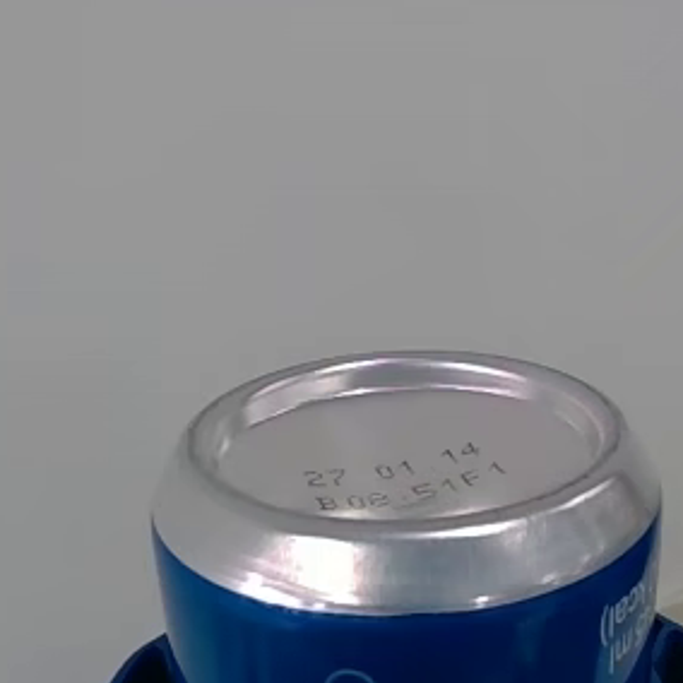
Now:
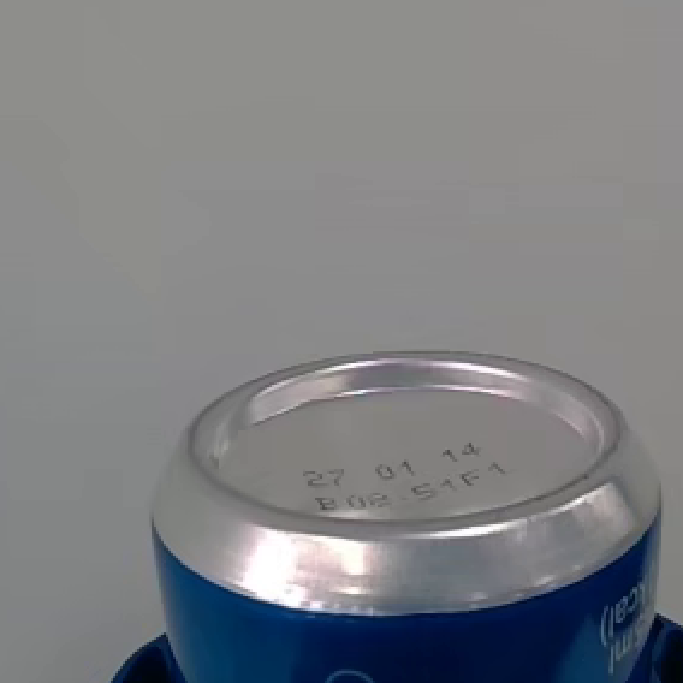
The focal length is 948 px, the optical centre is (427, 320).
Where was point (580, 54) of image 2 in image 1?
[510, 142]
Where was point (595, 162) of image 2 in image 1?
[523, 205]
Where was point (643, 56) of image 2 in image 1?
[549, 138]
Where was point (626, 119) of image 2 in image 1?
[541, 177]
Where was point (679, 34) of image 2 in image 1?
[570, 123]
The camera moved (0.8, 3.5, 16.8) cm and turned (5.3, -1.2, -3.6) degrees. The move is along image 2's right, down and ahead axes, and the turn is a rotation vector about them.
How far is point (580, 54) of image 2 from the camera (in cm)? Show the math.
Same point in image 1: (510, 142)
Lens distortion: small
With the camera's turn undone = (510, 142) rotated by (-5.3, 1.2, 3.6) degrees = (537, 237)
Shift in y = 237 - 54 = 183 px
Pixels from centre = 237 - 320 = -83 px
Depth = (focal length × move down - pixels from centre × move ahead) / shift = (948 × 3.5 - (-83) × 16.8) / 183 = (3318 - (-1394.4)) / 183 = 4712.4 / 183 = 25.8 cm
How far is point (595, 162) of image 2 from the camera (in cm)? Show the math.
Same point in image 1: (523, 205)
Lens distortion: small
With the camera's turn undone = (523, 205) rotated by (-5.3, 1.2, 3.6) degrees = (547, 300)
Shift in y = 300 - 162 = 138 px
Pixels from centre = 300 - 320 = -20 px
Depth = (focal length × move down - pixels from centre × move ahead) / shift = (948 × 3.5 - (-20) × 16.8) / 138 = (3318 - (-336)) / 138 = 3654 / 138 = 26.5 cm
